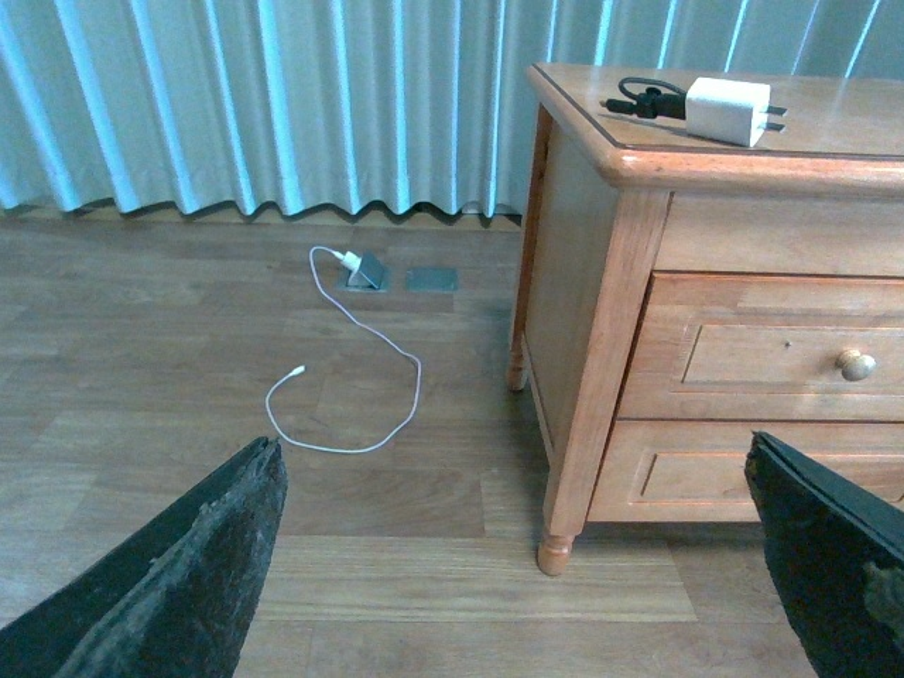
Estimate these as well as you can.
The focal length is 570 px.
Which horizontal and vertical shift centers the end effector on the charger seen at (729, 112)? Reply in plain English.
Lining up the fingers on the charger seen at (729, 112) means moving them 0.175 meters to the right and 0.019 meters up.
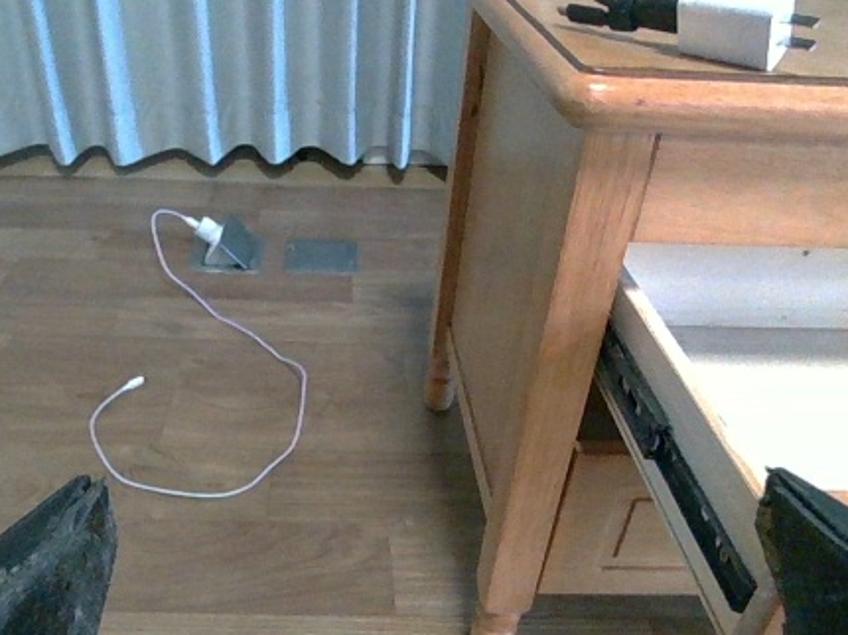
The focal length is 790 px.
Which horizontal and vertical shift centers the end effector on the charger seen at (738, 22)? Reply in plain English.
Lining up the fingers on the charger seen at (738, 22) means moving them 0.177 meters to the right and 0.019 meters up.
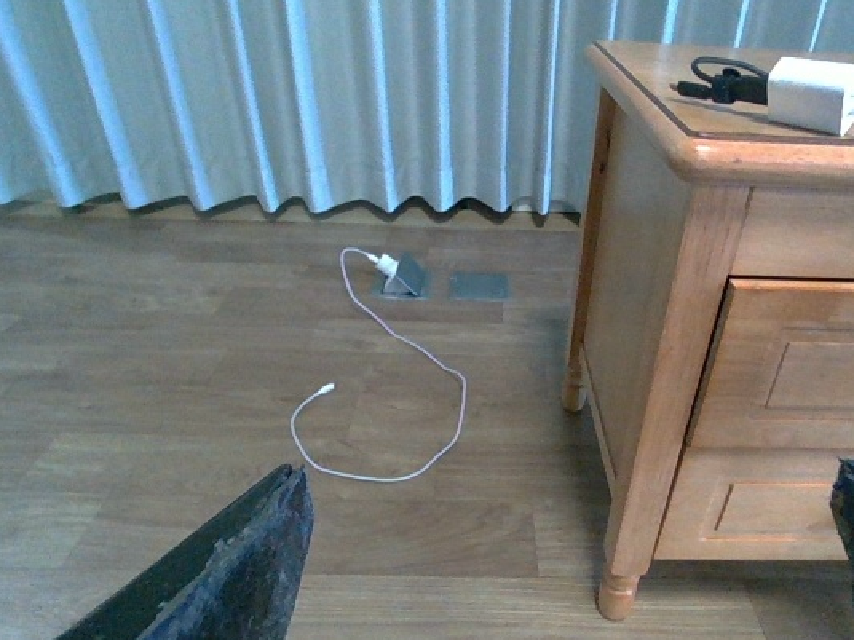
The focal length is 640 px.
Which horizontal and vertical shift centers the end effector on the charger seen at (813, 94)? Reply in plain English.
Lining up the fingers on the charger seen at (813, 94) means moving them 0.174 meters to the right and 0.021 meters up.
